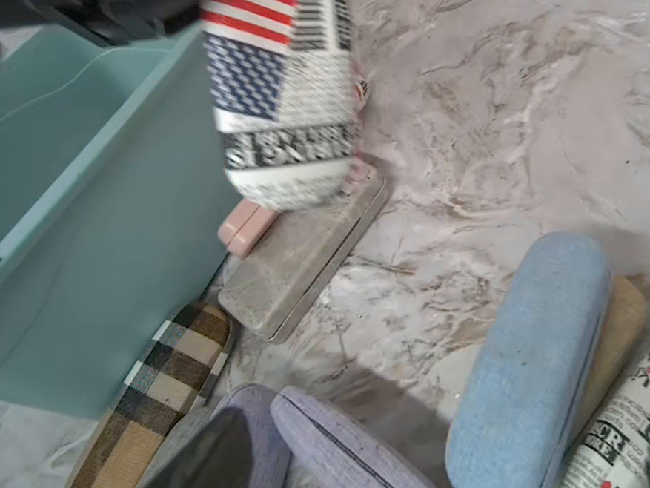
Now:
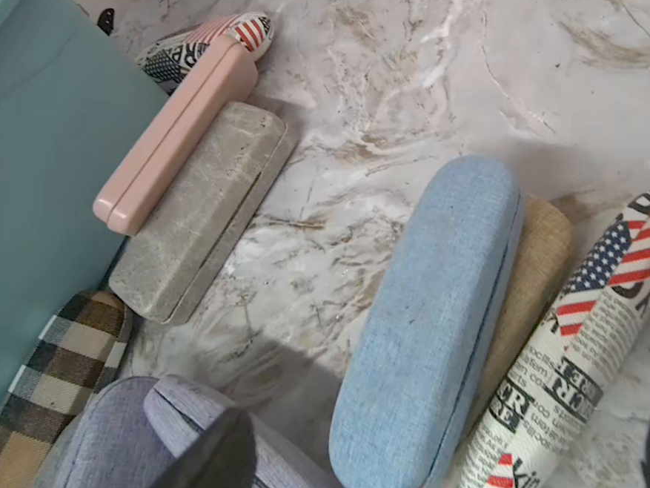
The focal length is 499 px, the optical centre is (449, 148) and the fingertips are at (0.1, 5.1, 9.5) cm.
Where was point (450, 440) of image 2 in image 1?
[554, 467]
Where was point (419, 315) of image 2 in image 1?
[531, 359]
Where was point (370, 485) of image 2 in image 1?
out of view
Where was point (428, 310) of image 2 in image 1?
[538, 355]
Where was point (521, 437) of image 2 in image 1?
[618, 469]
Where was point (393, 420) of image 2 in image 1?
[511, 443]
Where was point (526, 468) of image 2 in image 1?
out of view
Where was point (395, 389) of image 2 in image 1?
[512, 418]
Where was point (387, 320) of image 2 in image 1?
[500, 360]
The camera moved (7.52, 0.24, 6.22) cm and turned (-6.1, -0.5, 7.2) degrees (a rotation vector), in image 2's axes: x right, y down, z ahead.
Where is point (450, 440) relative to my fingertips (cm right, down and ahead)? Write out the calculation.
In image 1: (554, 467)
Lens distortion: small
Corrected for the turn = (554, 467) rotated by (6.1, 0.5, -7.2) degrees = (586, 383)
Parallax in x = 586 − 450 = 136 px
Pixels from centre = 586 − 449 = 137 px
Depth = (focal length × move right − pixels from centre × move ahead) ÷ parallax = (499 × 7.52 − 137 × 6.22) ÷ 136 = (3752.48 − 852.14) ÷ 136 = 2900.34 ÷ 136 = 21.3 cm
Right of the camera ≈ 0.1 cm
Down from the camera ≈ 11.7 cm
From the fingertips = (right, down, depth) − fingertips = (0.1, 11.7, 21.3) − (0.1, 5.1, 9.5) = (0.0, 6.6, 11.8) cm
Between the fingers? no
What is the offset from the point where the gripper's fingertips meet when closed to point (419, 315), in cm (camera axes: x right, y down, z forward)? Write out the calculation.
In image 1: (531, 359)
Lens distortion: small
Corrected for the turn = (531, 359) rotated by (6.1, 0.5, -7.2) degrees = (554, 288)
Parallax in x = 554 − 419 = 135 px
Pixels from centre = 554 − 449 = 105 px
Depth = (focal length × move right − pixels from centre × move ahead) ÷ parallax = (499 × 7.52 − 105 × 6.22) ÷ 135 = (3752.48 − 653.1) ÷ 135 = 3099.38 ÷ 135 = 23.0 cm
Right of the camera ≈ -1.4 cm
Down from the camera ≈ 7.2 cm
From the fingertips = (right, down, depth) − fingertips = (-1.4, 7.2, 23.0) − (0.1, 5.1, 9.5) = (-1.5, 2.1, 13.5) cm
Between the fingers? no
